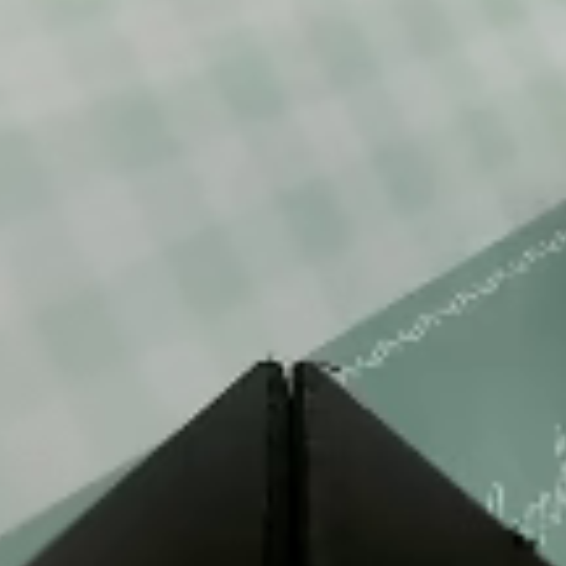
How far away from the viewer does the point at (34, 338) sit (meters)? Its depth is about 0.537 meters.
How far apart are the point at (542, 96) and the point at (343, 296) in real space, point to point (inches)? 9.4 inches
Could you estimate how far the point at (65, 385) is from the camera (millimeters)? It's 539 millimeters away.
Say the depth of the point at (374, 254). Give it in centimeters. About 66.7 centimeters from the camera.
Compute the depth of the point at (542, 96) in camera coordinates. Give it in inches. Looks like 31.3 inches.
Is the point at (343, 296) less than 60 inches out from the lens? Yes
